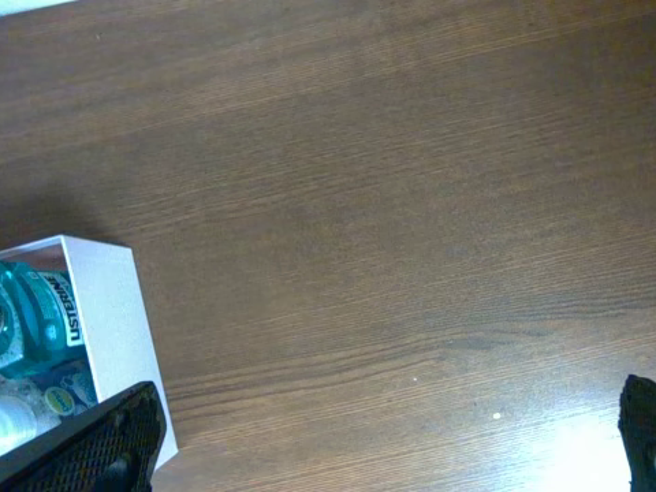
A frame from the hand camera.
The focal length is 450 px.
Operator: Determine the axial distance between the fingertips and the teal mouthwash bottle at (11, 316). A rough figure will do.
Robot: 0.16 metres.
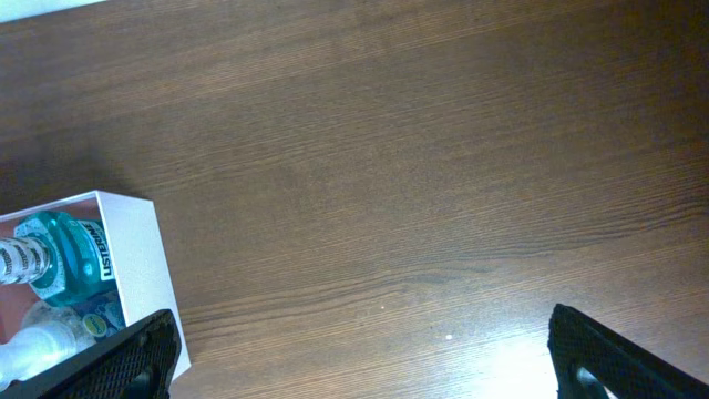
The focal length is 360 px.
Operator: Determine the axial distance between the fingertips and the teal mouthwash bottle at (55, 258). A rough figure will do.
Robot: 0.16 metres.
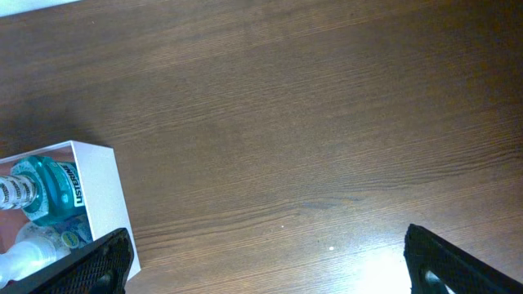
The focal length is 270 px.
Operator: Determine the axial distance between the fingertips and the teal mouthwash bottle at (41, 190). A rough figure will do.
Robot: 0.16 metres.
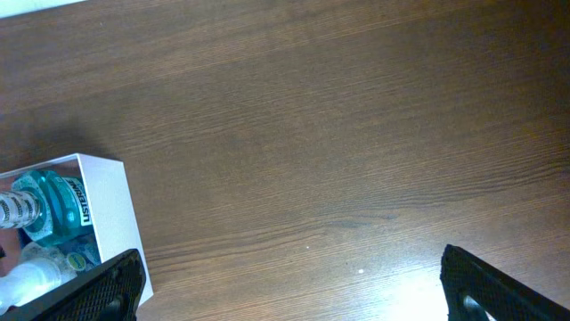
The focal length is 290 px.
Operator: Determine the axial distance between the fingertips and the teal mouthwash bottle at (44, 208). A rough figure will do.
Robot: 0.16 metres.
